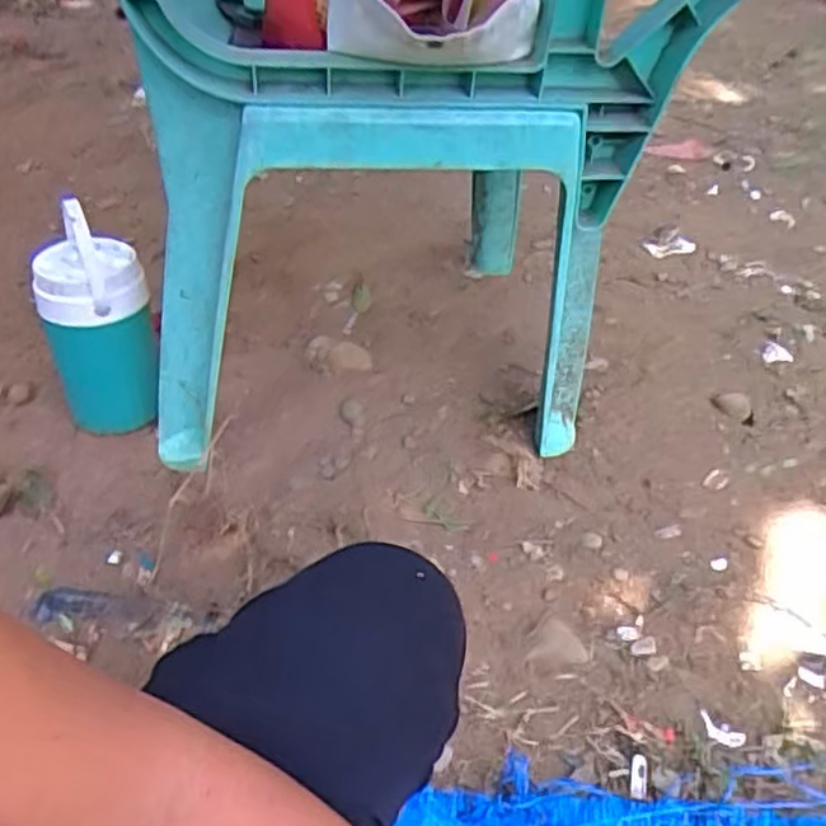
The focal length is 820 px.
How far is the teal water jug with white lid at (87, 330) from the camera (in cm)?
92.7
